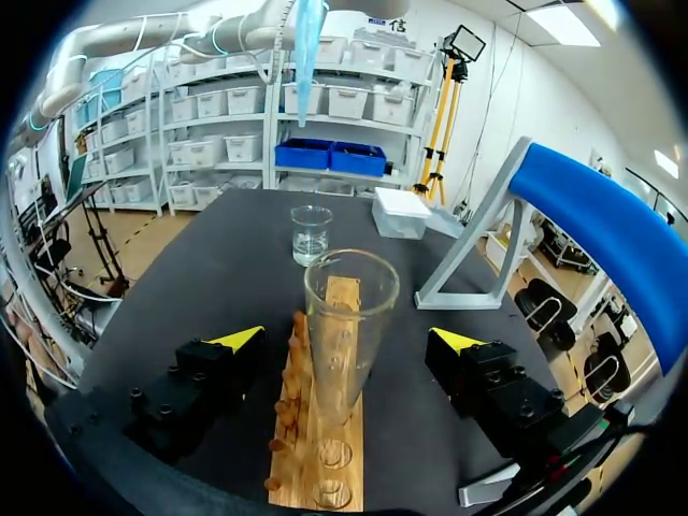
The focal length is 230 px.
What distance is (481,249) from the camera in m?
2.088

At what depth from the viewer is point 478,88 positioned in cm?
160.0

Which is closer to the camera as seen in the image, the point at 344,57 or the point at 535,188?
the point at 535,188

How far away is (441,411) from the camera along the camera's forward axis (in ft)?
0.616

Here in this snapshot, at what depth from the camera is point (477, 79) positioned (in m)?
1.540

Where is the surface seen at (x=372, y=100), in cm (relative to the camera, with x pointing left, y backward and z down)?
(-17.3, -138.1, -109.7)

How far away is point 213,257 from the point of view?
1.152 feet

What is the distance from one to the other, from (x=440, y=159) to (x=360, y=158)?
702 mm

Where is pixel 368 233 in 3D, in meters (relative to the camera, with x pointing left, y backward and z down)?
(-0.041, -0.483, -0.038)

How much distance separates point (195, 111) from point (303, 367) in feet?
7.379

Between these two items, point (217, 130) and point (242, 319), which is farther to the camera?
point (217, 130)

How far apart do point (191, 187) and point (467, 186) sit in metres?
2.848

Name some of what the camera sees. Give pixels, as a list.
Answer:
- clear test tube (349, 311)

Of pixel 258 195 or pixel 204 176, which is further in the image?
pixel 204 176

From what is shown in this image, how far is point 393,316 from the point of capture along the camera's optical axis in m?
0.304

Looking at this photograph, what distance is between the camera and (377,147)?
1.977 metres

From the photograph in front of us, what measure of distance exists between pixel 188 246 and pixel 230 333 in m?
0.233

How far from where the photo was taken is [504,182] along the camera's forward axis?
0.678 ft
